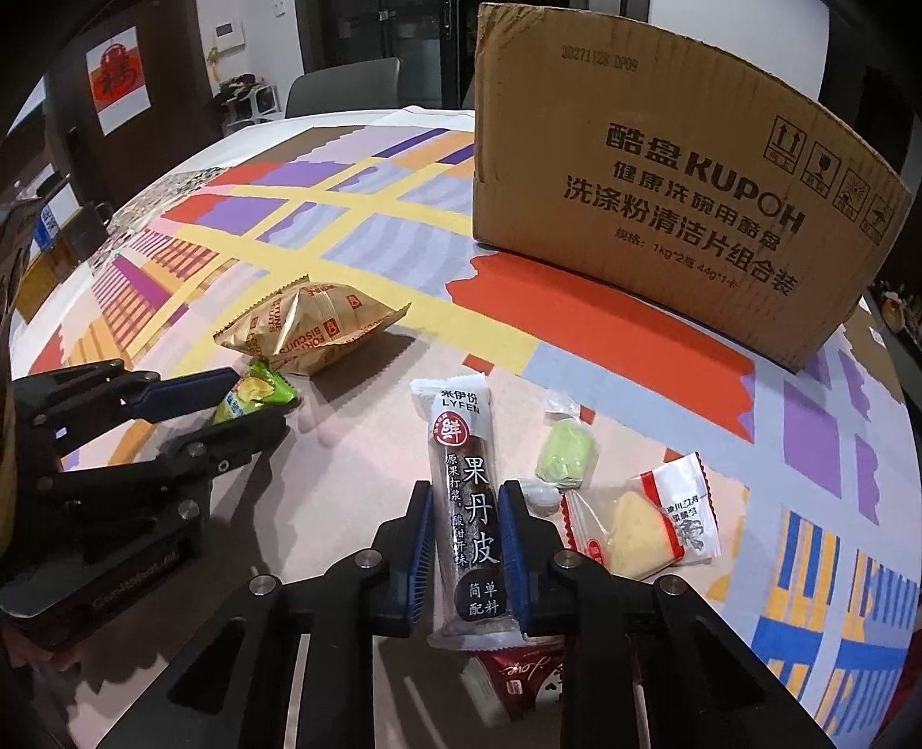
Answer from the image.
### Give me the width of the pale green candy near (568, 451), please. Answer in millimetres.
19

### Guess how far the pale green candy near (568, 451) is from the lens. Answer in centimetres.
13

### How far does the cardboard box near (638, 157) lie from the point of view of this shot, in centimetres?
12

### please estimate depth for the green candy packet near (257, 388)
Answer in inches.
6

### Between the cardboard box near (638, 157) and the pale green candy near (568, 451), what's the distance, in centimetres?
14

